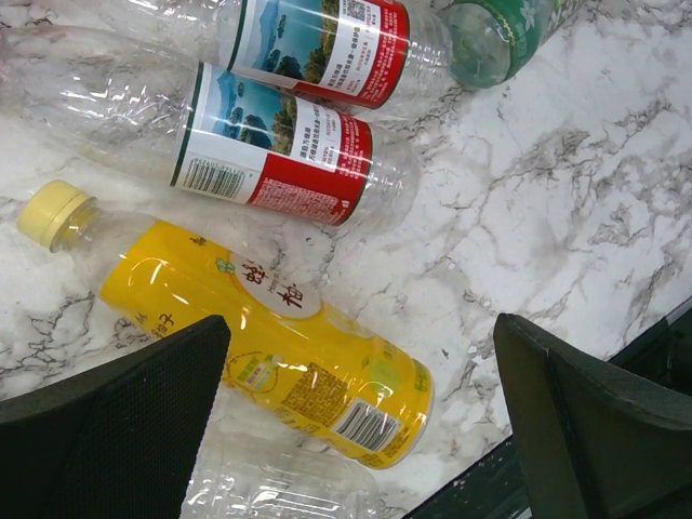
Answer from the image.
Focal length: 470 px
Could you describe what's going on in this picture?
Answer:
Several plastic bottles are lying on a pale marbled surface, including clear ones with red and white labels and one with a yellow wrapper. Part of a green bottle shows at the top, and two dark gripper fingers reach in from the bottom corners.
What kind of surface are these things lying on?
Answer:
They are lying on a white surface with a grey marble pattern.
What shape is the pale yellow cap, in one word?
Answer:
Cylindrical
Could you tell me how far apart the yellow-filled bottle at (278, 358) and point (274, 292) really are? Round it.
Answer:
~3 cm
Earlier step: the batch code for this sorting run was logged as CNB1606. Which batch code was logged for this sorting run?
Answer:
The batch code logged was CNB1606.
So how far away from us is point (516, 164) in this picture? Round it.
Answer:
~38 cm
